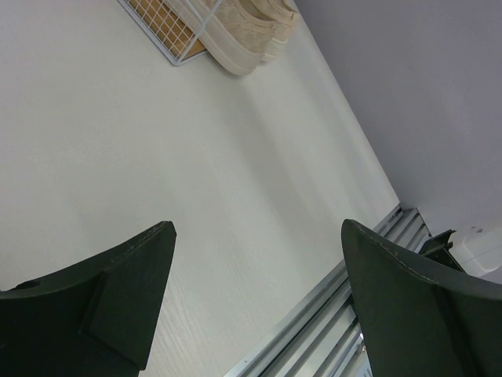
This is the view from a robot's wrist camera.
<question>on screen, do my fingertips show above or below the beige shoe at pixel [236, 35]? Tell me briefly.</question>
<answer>The fingertips appear below the beige shoe at pixel [236, 35] in the picture.</answer>
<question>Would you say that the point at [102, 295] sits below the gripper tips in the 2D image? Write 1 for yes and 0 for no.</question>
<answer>1.</answer>
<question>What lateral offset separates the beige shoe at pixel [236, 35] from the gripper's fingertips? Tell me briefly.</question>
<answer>1.2 in left.</answer>
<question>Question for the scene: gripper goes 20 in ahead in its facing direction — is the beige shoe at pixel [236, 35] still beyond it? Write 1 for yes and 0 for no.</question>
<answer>0</answer>
